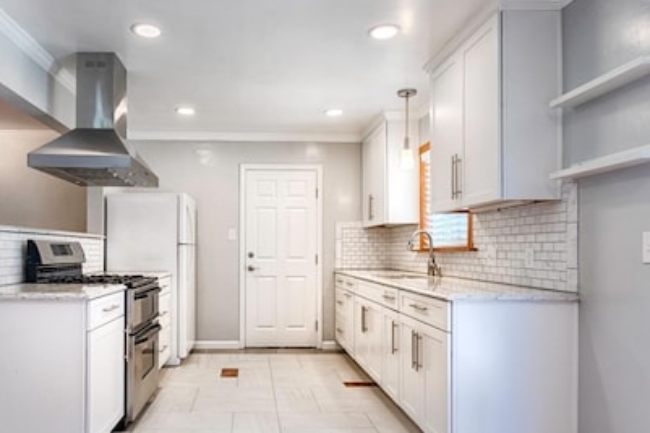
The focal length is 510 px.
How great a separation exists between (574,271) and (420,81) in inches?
75.8

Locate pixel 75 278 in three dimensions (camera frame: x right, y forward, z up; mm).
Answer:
(-1645, 3153, -404)

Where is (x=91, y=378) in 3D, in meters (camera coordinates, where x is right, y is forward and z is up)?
(-1.10, 2.24, -0.77)

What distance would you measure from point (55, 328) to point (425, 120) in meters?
3.60

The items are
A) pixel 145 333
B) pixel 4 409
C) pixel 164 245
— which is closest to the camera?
pixel 4 409

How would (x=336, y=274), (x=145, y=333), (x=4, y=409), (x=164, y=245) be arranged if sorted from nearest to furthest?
(x=4, y=409), (x=145, y=333), (x=164, y=245), (x=336, y=274)

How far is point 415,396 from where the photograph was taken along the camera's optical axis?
285 centimetres

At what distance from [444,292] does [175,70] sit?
236 cm

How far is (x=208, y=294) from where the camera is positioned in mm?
5333

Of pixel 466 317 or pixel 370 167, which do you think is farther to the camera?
pixel 370 167

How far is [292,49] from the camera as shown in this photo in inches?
128

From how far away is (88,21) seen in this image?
2.76 metres

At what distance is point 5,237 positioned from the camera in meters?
2.66

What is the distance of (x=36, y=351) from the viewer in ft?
7.07

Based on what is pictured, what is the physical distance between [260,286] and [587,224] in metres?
3.56

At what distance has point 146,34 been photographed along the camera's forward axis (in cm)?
295

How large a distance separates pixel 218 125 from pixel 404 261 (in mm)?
2314

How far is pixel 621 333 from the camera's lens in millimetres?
2260

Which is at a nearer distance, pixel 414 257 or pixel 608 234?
pixel 608 234

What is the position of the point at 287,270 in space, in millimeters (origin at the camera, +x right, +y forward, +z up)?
(-423, 5493, -589)

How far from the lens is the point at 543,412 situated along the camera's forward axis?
250 cm

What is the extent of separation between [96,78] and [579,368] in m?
3.23

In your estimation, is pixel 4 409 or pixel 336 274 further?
pixel 336 274
